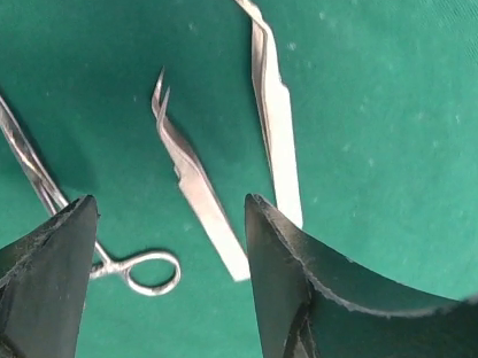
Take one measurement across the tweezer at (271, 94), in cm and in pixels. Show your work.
True size ≈ 1.0 cm
Edge pixels: (256, 99), (287, 91)
Apparent size = √((287 − 256)² + (99 − 91)²) = 32 px
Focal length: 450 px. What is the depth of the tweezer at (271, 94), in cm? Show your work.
Depth = focal length × true size ÷ apparent size = 450 × 1.0 ÷ 32 = 14.1 cm
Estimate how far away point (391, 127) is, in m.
0.164
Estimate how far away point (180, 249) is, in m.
0.183
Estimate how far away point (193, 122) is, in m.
0.145
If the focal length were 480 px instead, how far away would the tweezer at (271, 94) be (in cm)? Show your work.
Depth = focal length × true size ÷ apparent size = 480 × 1.0 ÷ 32 = 15.0 cm
